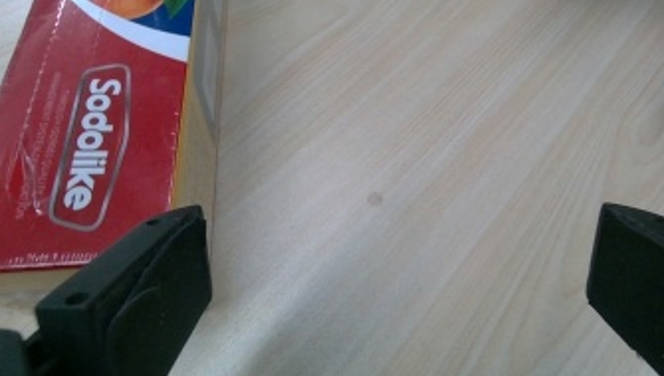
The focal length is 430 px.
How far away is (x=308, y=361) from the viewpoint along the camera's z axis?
0.145 meters

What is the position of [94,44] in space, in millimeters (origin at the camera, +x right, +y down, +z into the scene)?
(-72, -43, 135)

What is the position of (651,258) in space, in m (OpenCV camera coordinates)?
(0.058, 0.013, 0.074)

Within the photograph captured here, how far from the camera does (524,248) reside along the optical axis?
171 millimetres

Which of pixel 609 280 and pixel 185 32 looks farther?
pixel 185 32

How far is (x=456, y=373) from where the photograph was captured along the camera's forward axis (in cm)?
14.6

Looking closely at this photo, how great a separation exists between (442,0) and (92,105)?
7.53 inches

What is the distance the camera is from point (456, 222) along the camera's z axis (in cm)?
17.4

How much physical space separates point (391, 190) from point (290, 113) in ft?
0.188

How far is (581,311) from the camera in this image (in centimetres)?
15.9

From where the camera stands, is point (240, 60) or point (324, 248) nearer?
point (324, 248)

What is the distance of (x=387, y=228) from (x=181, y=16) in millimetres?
105

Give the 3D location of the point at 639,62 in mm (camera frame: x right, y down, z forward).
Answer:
(170, -70, 228)

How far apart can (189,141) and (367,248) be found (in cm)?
7.6

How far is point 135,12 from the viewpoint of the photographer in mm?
142

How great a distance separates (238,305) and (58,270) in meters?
0.061

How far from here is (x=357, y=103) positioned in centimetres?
20.0

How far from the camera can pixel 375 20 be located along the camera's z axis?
0.744 feet

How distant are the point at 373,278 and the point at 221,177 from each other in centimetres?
7.3

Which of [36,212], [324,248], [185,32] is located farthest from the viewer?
[324,248]

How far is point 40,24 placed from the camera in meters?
0.138

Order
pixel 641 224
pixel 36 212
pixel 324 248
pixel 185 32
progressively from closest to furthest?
pixel 641 224, pixel 36 212, pixel 185 32, pixel 324 248

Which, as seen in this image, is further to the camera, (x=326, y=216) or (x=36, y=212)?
(x=326, y=216)
